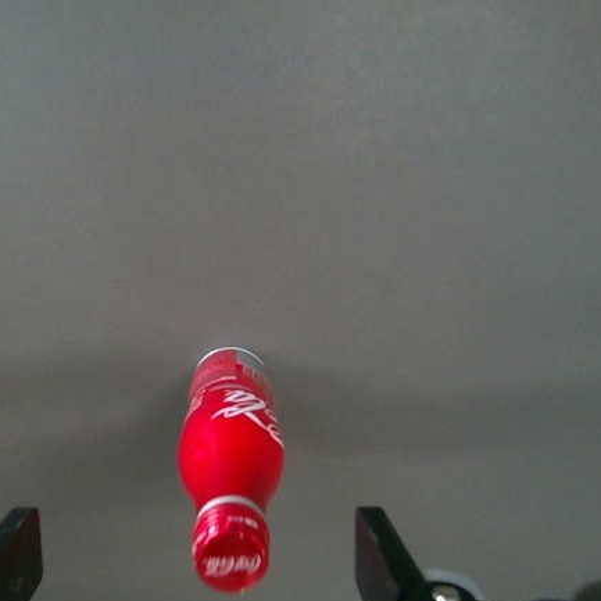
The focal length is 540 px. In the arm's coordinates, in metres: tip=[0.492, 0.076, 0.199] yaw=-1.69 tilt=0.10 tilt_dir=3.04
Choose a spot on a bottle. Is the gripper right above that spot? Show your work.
Bottle: pixel (229, 451)
Going straight down, the gripper lands at: (204, 405)
Gap right in the image ~ 0.011 m
Gap up in the image ~ -0.008 m
Image right, in the arm's axes = (cos(yaw), sin(yaw)) = (cos(-1.69), sin(-1.69)) = (-0.119, -0.993)
Image up, in the arm's axes = (-sin(yaw), cos(yaw)) = (0.993, -0.119)
Move = gap right * image right + gap up * image up = 0.011 * (-0.119, -0.993) + (-0.008) * (0.993, -0.119) = (-0.009, -0.010) m
Goal = tip + move = (0.492, 0.076) + (-0.009, -0.010) = (0.483, 0.066) m
Distance to move = sqrt((-0.009)**2 + (-0.010)**2) = 0.013 m
Lined up (within 0.02 m)? 0.013 < 0.02, so yes
